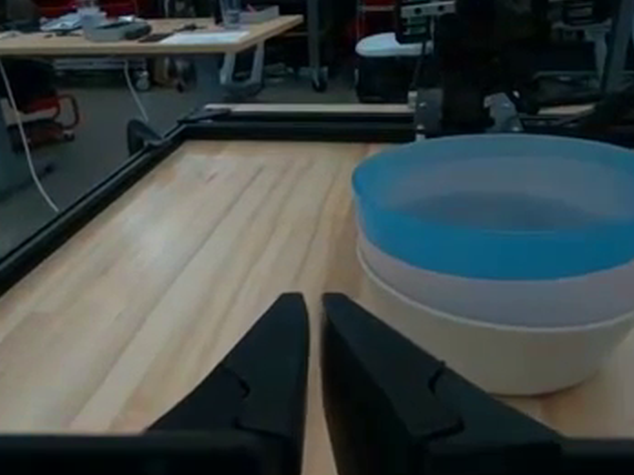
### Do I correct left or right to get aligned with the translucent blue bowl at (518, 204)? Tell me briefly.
Horizontally, the translucent blue bowl at (518, 204) is offset from the gripper to the right.

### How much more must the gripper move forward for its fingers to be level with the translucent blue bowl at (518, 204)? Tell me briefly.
The approach-axis offset between the TCP and the translucent blue bowl at (518, 204) is 28.0 cm.

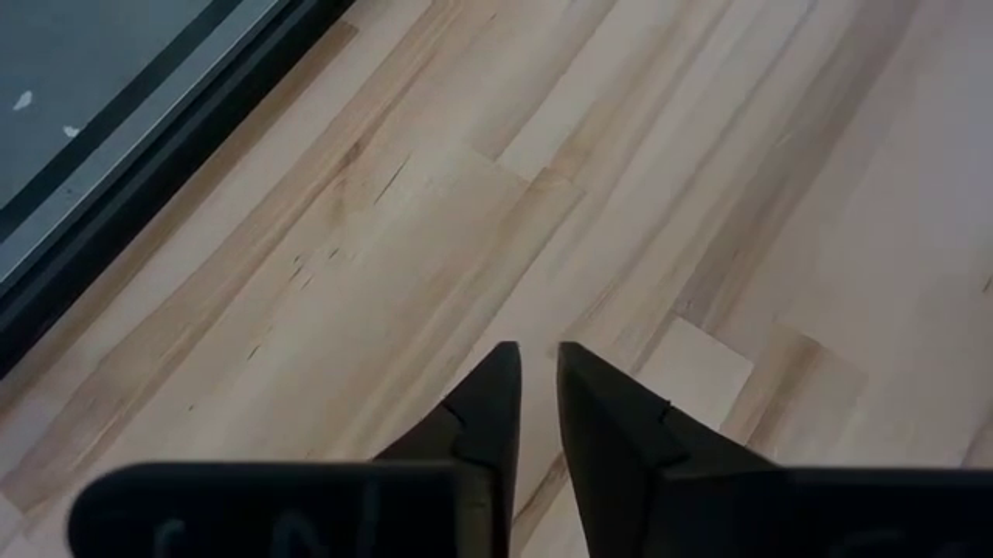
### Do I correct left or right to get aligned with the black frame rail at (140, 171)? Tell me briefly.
Horizontally, the black frame rail at (140, 171) is offset from the gripper to the left.

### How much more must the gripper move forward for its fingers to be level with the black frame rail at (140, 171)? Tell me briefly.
The approach-axis offset between the TCP and the black frame rail at (140, 171) is 15.9 cm.

